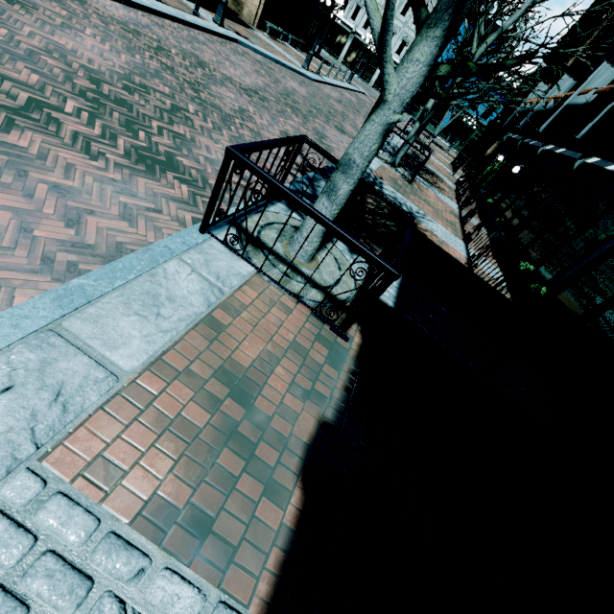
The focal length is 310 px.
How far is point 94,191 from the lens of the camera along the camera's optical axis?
10.9ft

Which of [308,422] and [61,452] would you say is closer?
[61,452]

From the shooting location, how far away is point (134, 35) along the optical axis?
7.28 metres

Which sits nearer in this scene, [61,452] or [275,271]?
[61,452]

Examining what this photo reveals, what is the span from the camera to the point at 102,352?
214 centimetres

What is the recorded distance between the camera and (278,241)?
422 centimetres

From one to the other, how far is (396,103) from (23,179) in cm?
368

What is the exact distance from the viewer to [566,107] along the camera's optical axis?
44.3 ft

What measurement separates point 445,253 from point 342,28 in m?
44.5

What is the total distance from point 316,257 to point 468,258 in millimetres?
6124

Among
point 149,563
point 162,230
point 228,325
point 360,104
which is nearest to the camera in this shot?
point 149,563

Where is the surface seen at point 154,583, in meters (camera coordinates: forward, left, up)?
(1.55, 0.77, -1.40)

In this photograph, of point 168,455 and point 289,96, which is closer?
point 168,455

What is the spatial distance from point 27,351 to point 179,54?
939cm

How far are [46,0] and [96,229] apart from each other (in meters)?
6.77

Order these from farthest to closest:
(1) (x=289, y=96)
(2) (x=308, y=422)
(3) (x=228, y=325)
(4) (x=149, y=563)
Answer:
1. (1) (x=289, y=96)
2. (3) (x=228, y=325)
3. (2) (x=308, y=422)
4. (4) (x=149, y=563)

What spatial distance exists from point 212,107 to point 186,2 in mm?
10544

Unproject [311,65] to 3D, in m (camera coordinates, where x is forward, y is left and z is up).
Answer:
(20.78, -0.29, 16.33)

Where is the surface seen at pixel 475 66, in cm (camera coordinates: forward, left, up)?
(301, -165, 235)

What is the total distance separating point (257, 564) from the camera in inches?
72.1

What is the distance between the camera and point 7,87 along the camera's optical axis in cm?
371

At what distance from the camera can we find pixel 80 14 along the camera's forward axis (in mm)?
6387

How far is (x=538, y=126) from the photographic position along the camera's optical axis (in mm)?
18750
